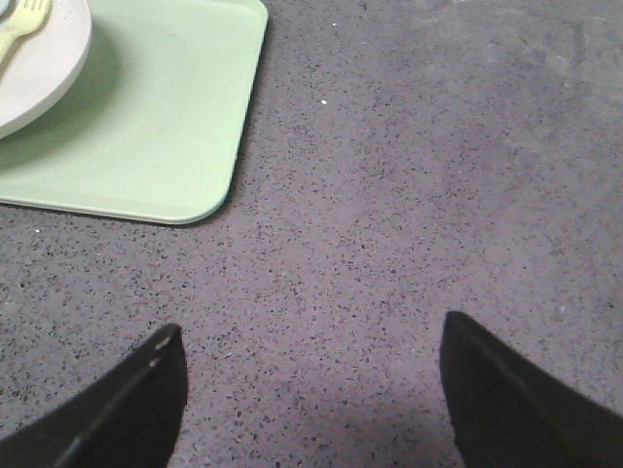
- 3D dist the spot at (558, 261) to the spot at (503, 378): 0.280 metres
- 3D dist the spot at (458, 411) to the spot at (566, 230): 0.284 metres
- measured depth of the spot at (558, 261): 0.330 metres
